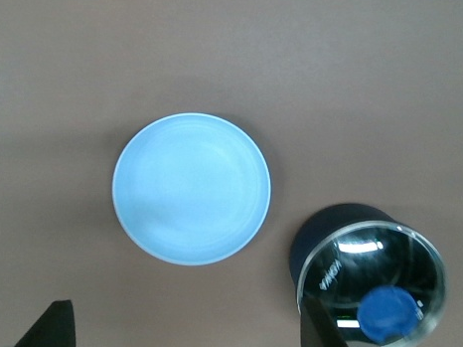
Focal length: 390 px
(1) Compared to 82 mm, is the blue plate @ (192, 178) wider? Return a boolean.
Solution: True
